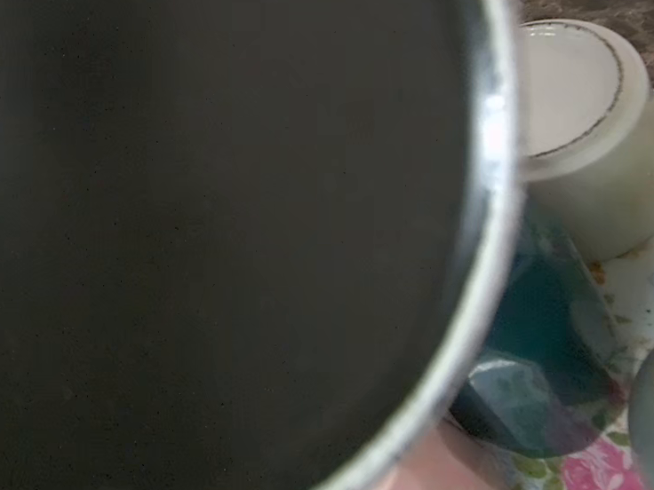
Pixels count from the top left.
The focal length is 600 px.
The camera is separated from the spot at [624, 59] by 0.291 metres.
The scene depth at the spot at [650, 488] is 0.218 metres.
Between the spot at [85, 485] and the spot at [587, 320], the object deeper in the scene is the spot at [587, 320].
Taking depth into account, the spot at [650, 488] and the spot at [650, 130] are 0.139 metres apart.
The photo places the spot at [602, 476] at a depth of 0.313 metres.
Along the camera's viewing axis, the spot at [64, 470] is 0.060 metres out.
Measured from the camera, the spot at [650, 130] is 0.296 metres away.
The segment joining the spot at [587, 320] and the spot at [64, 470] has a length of 0.237 metres.
